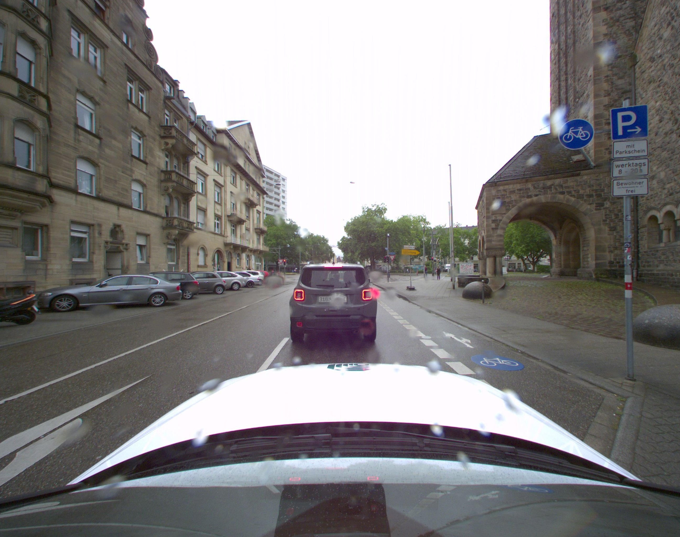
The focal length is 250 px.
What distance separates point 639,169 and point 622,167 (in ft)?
0.65

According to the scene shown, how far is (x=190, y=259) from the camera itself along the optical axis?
24.0 m

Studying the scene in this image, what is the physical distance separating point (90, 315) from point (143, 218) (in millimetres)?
12029

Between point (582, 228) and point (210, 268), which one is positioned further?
point (210, 268)

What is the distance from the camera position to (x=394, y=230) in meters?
70.4

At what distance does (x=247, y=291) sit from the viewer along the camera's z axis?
1986cm

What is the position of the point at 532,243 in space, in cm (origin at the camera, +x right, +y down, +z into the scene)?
(4209, -529, 5703)

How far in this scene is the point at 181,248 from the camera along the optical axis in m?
22.6

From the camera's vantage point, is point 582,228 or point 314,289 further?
point 582,228

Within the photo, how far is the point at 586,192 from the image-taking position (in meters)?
14.6

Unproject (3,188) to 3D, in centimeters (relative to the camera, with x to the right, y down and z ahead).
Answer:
(-1348, -305, 1005)

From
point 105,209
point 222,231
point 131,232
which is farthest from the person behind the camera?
point 222,231

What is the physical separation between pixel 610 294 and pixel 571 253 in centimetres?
1021

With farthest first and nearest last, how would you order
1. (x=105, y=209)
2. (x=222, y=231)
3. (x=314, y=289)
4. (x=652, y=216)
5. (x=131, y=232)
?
1. (x=222, y=231)
2. (x=131, y=232)
3. (x=105, y=209)
4. (x=652, y=216)
5. (x=314, y=289)

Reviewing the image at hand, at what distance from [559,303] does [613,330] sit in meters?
3.58

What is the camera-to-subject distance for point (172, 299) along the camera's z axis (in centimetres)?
1168

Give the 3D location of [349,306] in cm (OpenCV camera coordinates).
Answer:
(8, 75, 485)

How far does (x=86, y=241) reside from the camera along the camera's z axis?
48.0 ft

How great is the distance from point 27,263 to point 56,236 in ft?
5.79

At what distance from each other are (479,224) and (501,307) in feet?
47.5

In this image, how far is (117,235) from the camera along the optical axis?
54.4ft

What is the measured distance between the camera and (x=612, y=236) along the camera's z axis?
46.3ft

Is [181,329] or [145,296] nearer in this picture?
[181,329]
